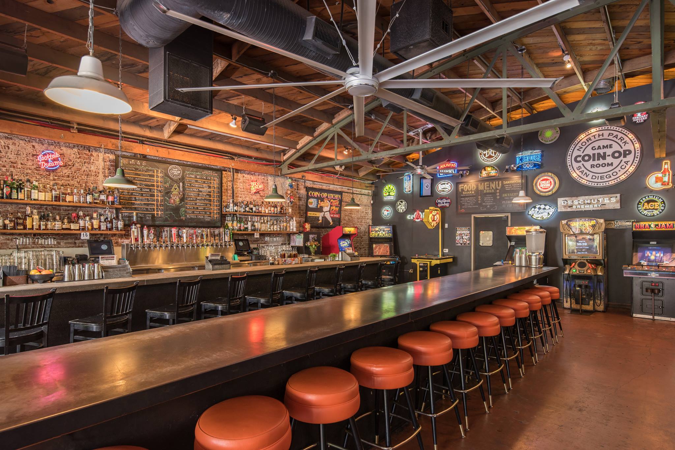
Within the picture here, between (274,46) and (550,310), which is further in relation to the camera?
(550,310)

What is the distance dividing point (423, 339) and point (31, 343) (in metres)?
3.68

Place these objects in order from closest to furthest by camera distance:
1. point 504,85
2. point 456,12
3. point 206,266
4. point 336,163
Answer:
1. point 504,85
2. point 456,12
3. point 206,266
4. point 336,163

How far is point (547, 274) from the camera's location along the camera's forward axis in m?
5.14

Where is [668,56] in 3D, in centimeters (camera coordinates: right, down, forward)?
(556, -284, 585)

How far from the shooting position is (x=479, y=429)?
268cm

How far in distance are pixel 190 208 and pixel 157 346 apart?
6.16 meters

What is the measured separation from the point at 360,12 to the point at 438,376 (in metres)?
3.07

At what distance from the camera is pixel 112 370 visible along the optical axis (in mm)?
1319

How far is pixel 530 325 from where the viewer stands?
4566mm

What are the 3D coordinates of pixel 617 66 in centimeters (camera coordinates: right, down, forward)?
(481, -274, 598)

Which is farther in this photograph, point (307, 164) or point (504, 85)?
point (307, 164)

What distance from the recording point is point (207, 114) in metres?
3.85

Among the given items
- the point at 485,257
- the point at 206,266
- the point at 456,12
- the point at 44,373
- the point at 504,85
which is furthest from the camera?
the point at 485,257

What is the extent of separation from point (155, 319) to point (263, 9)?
11.0 feet

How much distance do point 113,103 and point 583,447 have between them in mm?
4214

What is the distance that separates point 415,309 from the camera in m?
2.40

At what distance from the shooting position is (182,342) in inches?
65.9

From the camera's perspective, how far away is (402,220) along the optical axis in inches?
425

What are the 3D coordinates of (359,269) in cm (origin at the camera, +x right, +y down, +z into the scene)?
(37, 75, 585)

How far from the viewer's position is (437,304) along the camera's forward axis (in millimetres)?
2604

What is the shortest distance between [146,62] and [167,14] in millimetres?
2490

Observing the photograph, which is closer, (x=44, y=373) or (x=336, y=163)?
(x=44, y=373)
